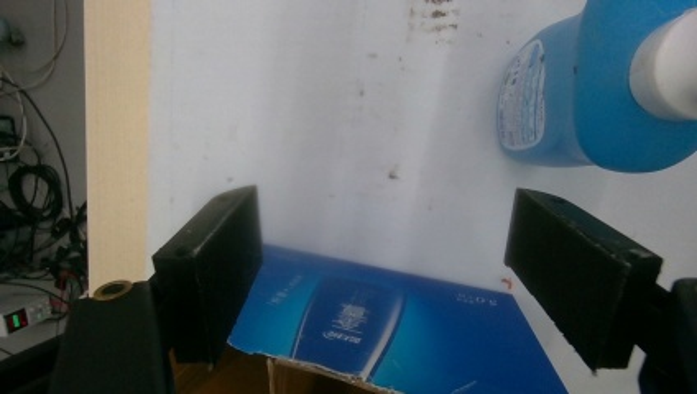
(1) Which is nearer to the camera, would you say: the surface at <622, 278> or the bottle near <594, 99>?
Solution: surface at <622, 278>
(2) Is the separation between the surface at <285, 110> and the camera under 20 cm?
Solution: no
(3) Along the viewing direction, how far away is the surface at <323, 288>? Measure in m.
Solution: 0.265
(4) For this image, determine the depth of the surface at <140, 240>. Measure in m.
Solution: 0.397
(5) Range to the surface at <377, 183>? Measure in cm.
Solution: 31.5
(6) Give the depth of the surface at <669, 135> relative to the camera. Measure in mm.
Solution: 126
